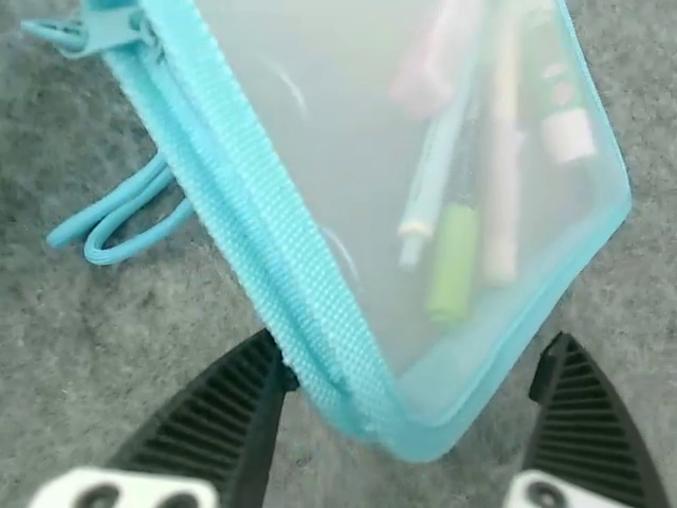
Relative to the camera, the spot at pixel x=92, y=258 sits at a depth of 18.6 centimeters.
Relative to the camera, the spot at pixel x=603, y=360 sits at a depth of 23.1 centimeters.
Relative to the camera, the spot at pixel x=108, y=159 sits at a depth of 19.6 centimeters.
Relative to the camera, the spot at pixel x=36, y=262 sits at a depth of 18.5 centimeters.
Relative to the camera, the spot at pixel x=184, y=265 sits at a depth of 19.6 centimeters.
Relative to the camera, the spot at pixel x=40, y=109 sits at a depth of 19.3 centimeters.
